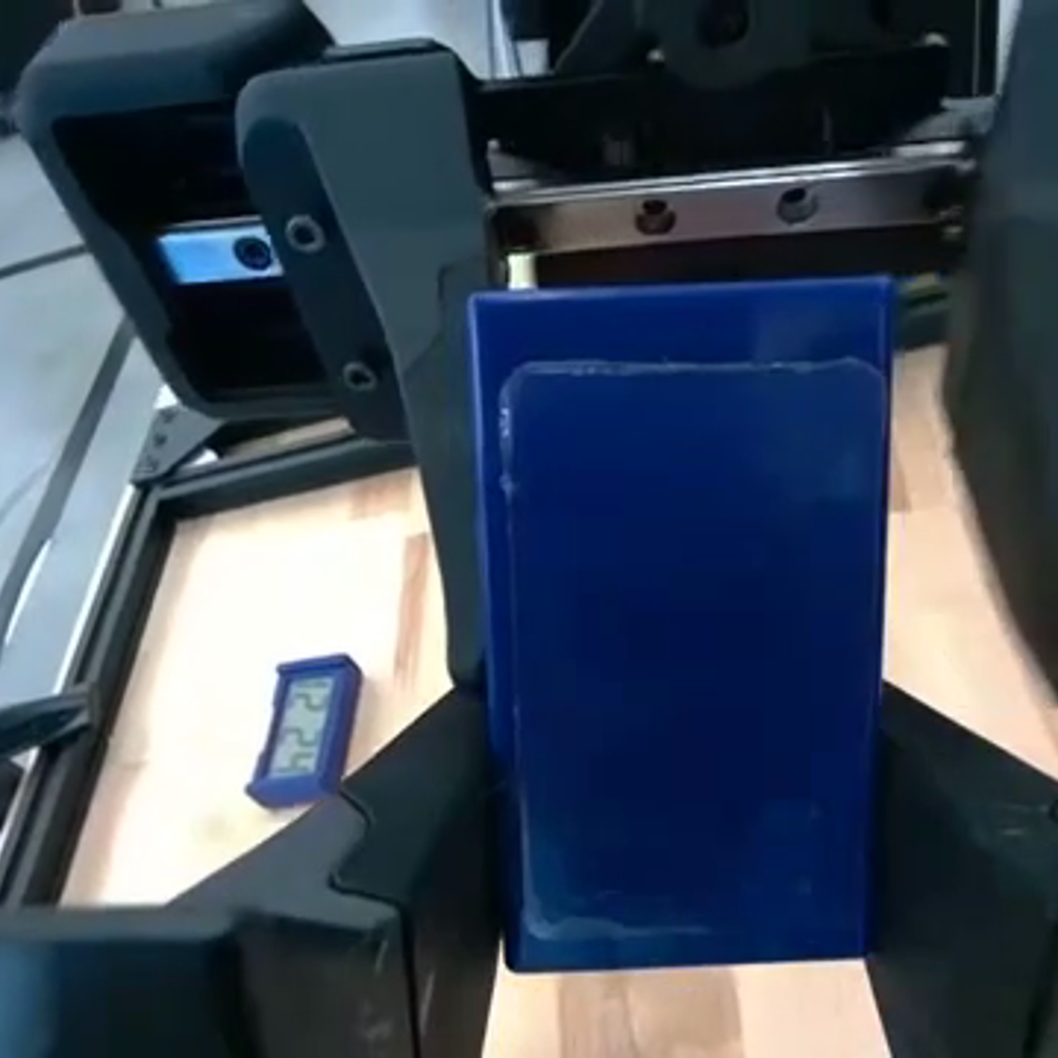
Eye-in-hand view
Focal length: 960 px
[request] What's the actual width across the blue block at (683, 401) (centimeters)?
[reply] 3.3 centimeters
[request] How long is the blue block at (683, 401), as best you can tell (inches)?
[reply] 2.3 inches
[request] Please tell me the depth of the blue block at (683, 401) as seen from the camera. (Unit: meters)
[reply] 0.078 meters
